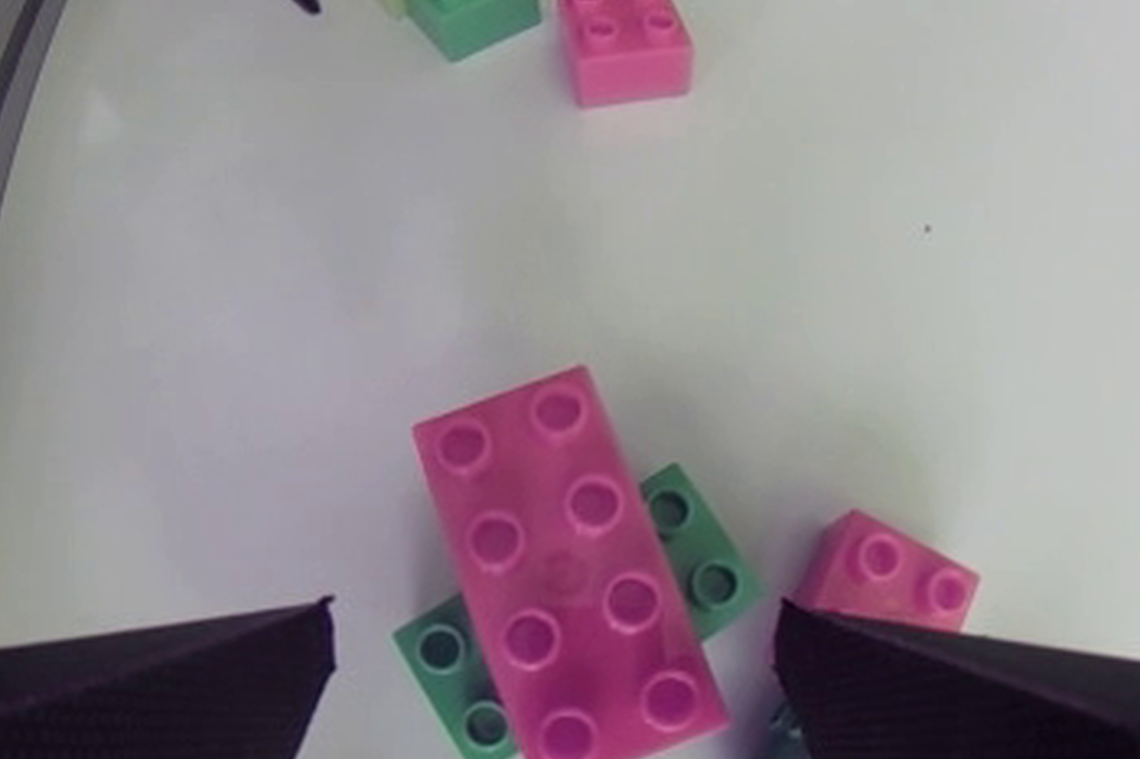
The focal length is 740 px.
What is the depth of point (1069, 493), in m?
0.15
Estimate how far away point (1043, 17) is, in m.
0.20
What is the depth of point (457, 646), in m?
0.13
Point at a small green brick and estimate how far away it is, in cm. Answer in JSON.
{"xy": [718, 584], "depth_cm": 13.0}
